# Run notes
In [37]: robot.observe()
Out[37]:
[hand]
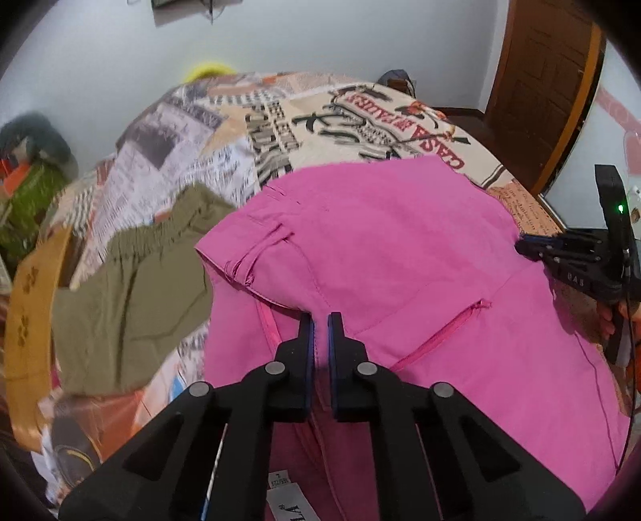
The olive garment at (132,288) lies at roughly 22.5 centimeters from the camera.
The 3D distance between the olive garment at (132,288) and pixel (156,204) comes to 15.2 centimeters.
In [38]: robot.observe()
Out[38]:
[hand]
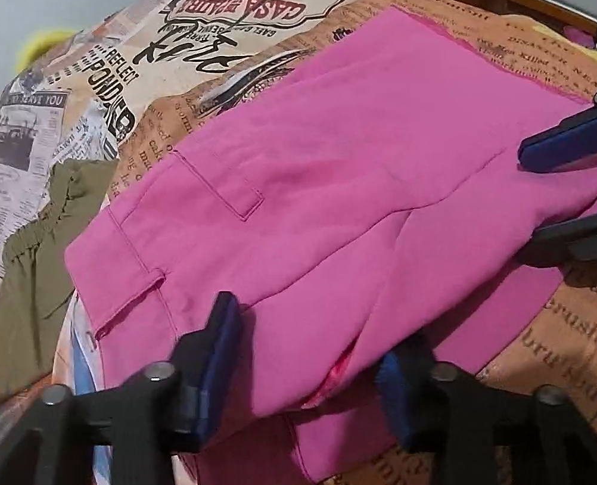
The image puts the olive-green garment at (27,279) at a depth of 34.5 centimeters.
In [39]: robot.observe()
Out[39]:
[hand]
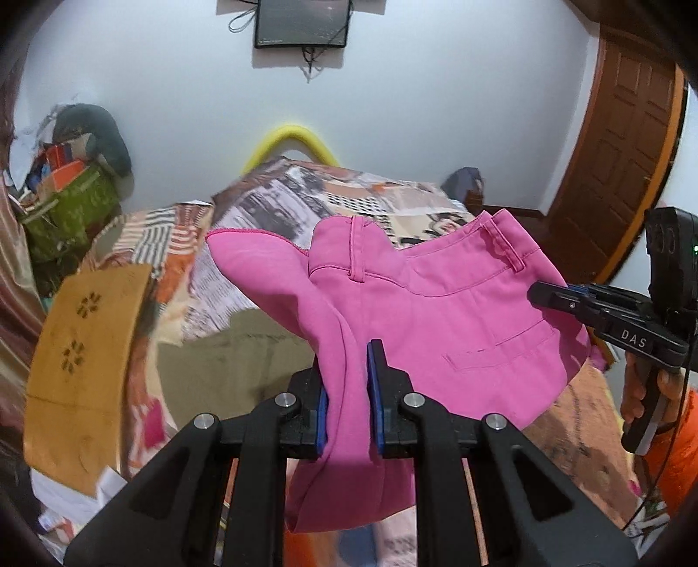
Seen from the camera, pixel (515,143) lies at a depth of 142.9 centimeters.
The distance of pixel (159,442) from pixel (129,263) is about 51.6 centimeters.
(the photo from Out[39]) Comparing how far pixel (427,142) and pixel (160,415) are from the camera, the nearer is pixel (160,415).
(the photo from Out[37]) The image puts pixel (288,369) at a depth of 7.4 centimeters.
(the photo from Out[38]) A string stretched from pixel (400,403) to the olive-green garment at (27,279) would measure 43.6 centimeters.
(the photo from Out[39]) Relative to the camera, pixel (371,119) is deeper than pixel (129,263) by 67.1 centimeters.
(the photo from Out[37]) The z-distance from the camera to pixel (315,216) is 16.7 centimeters.
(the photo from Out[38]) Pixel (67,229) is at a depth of 37.3 centimeters.
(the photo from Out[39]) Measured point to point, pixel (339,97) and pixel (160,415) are 135.3 centimeters apart.
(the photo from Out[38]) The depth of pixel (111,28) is 52.7 centimeters.
